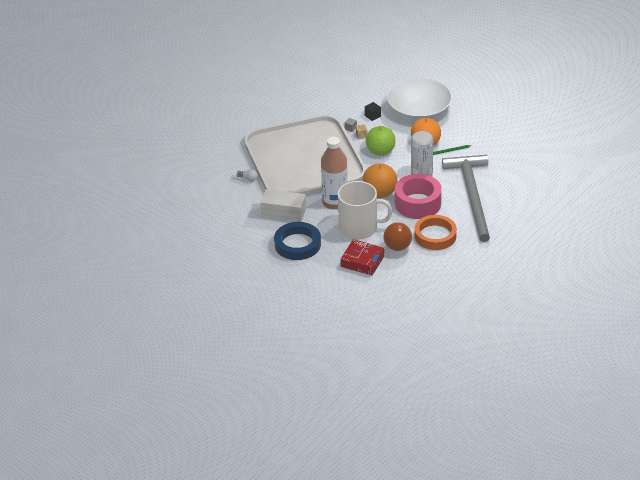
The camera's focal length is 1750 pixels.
Say how far the tray at pixel (299, 153) is from the box at pixel (283, 205). Measured point to point, the tray at pixel (299, 153) and the box at pixel (283, 205) are 0.26 m apart.
Say whether the tray at pixel (299, 153) is located less than 9.9 m from the camera that shot this. Answer yes or no. yes
Estimate how far from the lens the box at pixel (283, 205) is. Along the camera's viewing axis, the box at pixel (283, 205) is 4.12 m out.
